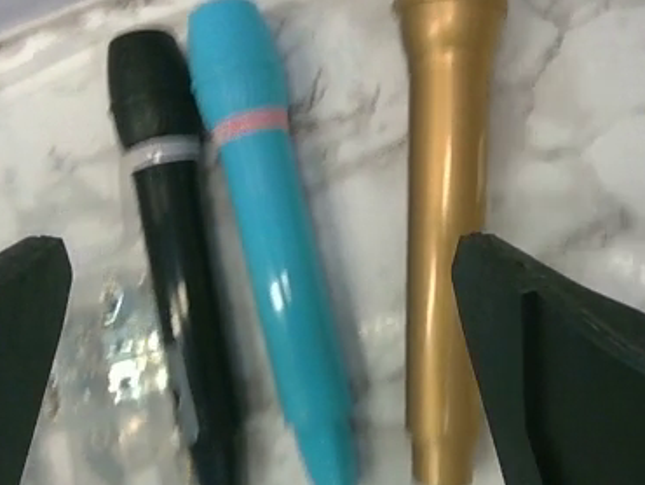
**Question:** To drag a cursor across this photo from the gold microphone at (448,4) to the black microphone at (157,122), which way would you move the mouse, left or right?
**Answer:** Left

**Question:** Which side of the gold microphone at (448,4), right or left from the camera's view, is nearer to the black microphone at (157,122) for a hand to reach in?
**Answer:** Left

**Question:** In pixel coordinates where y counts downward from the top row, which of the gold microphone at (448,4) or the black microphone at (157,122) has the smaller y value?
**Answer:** The gold microphone

